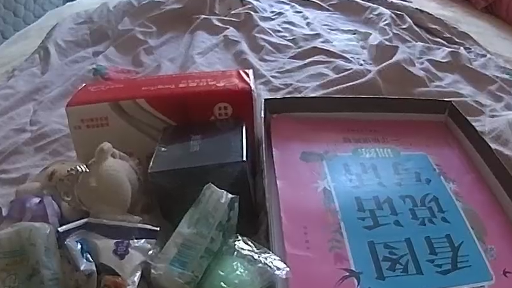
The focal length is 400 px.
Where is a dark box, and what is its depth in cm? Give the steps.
Pixel: (191, 158)
Edge pixels: (150, 184), (251, 176)
Size in the image = sqrt((251 - 150)^2 + (184 - 176)^2) = 101 px
Actual size: about 7.6 cm
Distance from the camera = focal length * actual size / size in the image = 400 * 7.6 / 101 = 30.1 cm
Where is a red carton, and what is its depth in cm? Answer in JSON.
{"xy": [127, 112], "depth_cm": 34.5}
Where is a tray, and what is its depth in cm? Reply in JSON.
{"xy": [390, 196], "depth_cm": 32.1}
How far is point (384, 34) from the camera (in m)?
0.625
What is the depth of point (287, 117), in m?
0.416
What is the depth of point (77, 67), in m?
0.610
